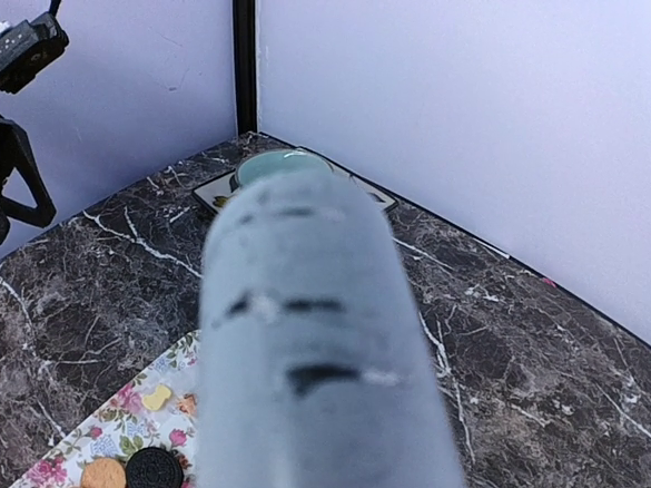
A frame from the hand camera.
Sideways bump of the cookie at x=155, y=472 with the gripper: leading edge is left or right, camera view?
left
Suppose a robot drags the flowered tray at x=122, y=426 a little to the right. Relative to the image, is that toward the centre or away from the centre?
toward the centre
